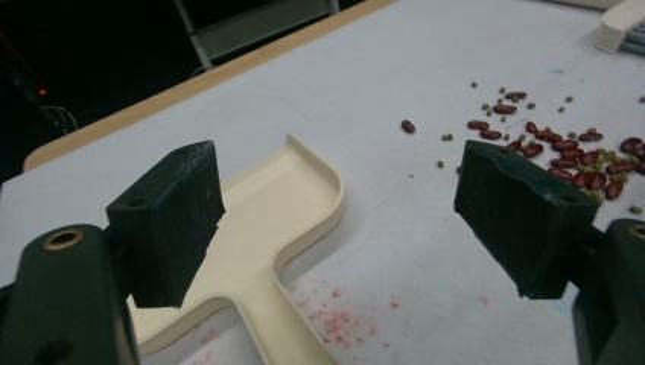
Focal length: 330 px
Query: Can you tell how much farther the camera is from the surface at (522,15) than from the dustpan at (282,206) in centimetres? Answer in a sentence.
Result: Along the optical axis, the surface at (522,15) is offset behind the dustpan at (282,206) by 14.1 cm.
Query: Going by depth from the camera, is the surface at (259,250) the nearer one relative to the surface at (501,227)? True or false?
Result: False.
Query: What is the distance between the surface at (522,15) and the dustpan at (282,206), measured point to point in centimetres? Answer in a sentence.
Result: From the surface at (522,15) to the dustpan at (282,206) it is 36.6 cm.
Query: From the camera, how far is the surface at (221,257) in centimetres? Answer in a sentence.
Result: Measured from the camera, the surface at (221,257) is 21.9 cm away.
Query: Guess how far the surface at (169,140) is from the lens. (Unit: centimetres) Answer in a sentence.
Result: From the viewpoint of this photo, the surface at (169,140) is 33.4 cm away.
